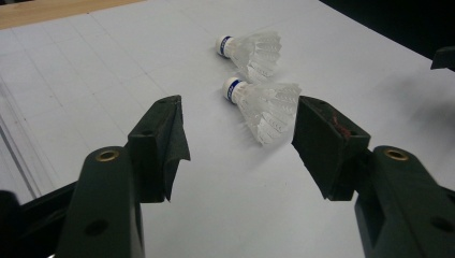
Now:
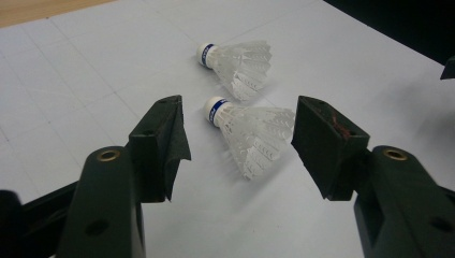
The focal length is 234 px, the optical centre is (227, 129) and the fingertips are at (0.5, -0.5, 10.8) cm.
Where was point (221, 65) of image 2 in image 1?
[237, 54]
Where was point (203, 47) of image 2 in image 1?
[221, 39]
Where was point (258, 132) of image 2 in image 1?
[268, 109]
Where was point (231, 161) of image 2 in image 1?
[246, 131]
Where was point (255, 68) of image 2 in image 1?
[267, 57]
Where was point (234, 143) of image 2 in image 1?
[248, 117]
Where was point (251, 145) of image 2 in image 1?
[263, 119]
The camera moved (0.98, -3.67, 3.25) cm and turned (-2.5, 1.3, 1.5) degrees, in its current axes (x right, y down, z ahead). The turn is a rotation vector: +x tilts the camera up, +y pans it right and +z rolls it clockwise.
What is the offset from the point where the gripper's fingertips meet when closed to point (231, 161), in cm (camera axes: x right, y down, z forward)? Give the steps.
Match in image 1: (246, 131)
Lens distortion: small
With the camera's turn undone = (246, 131) rotated by (2.5, -1.3, -1.5) degrees = (241, 120)
Parallax in y = 120 - 161 = -41 px
Pixels from centre = 120 - 129 = -9 px
Depth = (focal length × move down - pixels from centre × move ahead) / parallax = (234 × (-3.67) - (-9) × 3.25) / (-41) = (-858.78 - (-29.25)) / (-41) = -829.53 / (-41) = 20.2 cm
Right of the camera = (x - centre x) × depth / focal length = (231 - 227) × 20.2 / 234 = 0.3 cm
Down from the camera = (y - centre y) × depth / focal length = (161 - 129) × 20.2 / 234 = 2.8 cm
Offset = (right, down, depth) - fingertips = (0.3, 2.8, 20.2) - (0.5, -0.5, 10.8) = (-0.2, 3.3, 9.4) cm
Between the fingers? no
